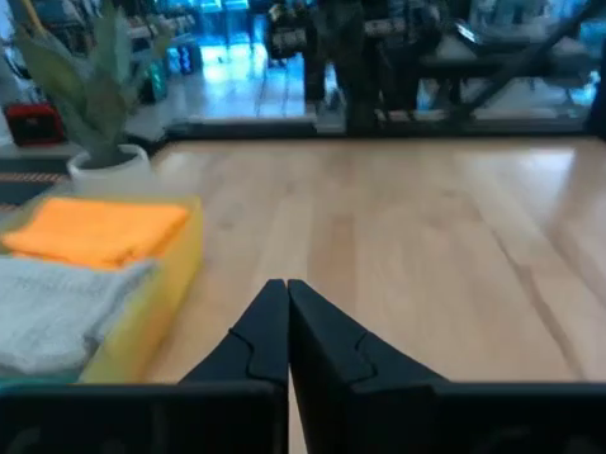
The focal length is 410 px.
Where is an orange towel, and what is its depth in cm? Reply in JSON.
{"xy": [98, 233], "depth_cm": 37.8}
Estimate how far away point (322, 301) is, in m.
0.091
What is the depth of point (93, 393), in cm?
3.5
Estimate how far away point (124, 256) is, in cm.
34.8
